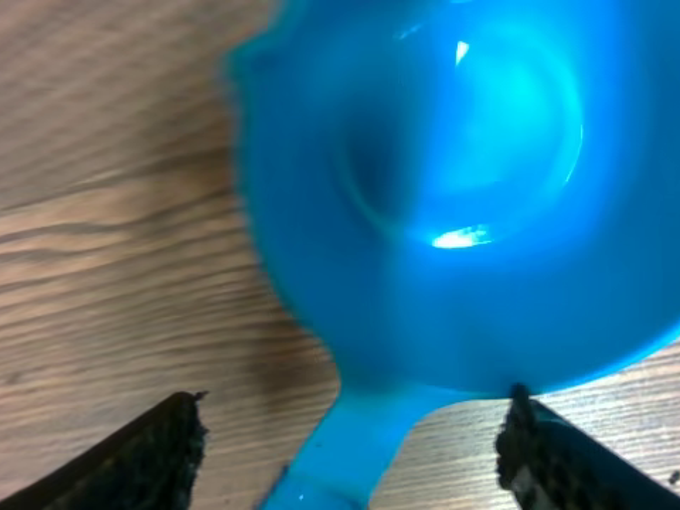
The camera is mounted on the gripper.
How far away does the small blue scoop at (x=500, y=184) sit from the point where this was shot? around 0.111 metres
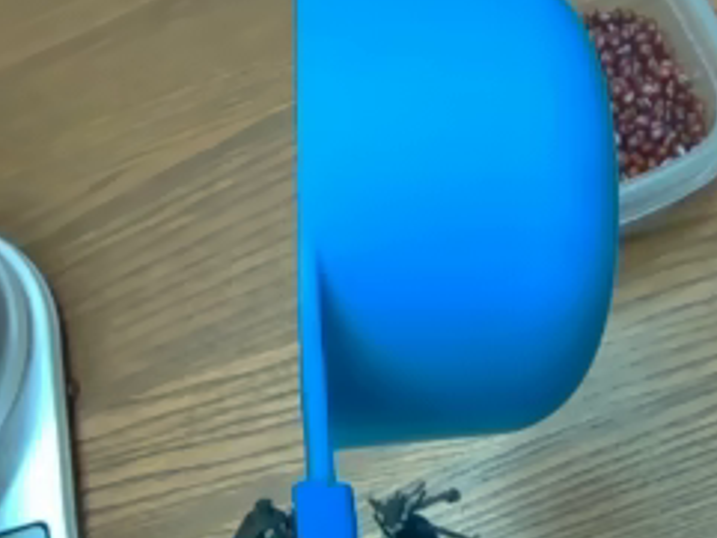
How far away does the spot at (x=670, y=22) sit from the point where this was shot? around 0.378 metres
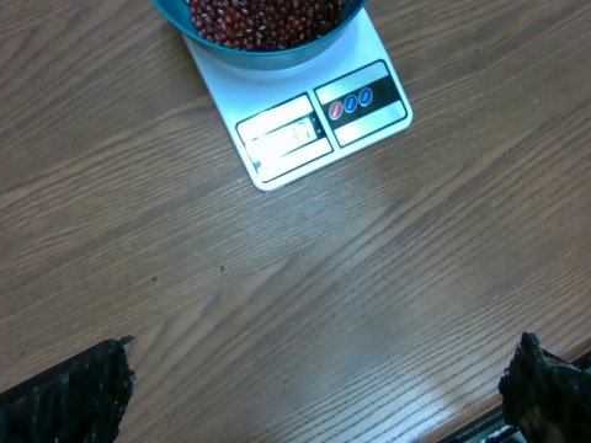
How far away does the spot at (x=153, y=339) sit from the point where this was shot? around 0.348 metres
